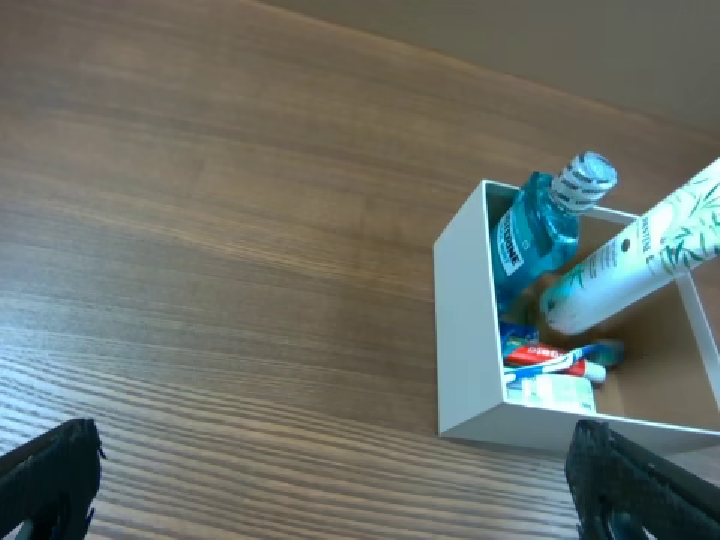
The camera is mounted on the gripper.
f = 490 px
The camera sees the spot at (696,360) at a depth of 388 millimeters.
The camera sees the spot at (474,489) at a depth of 375 millimeters.
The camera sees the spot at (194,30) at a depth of 552 millimeters.
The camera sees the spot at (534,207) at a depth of 361 millimeters.
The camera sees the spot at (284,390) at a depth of 372 millimeters.
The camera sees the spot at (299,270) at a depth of 429 millimeters.
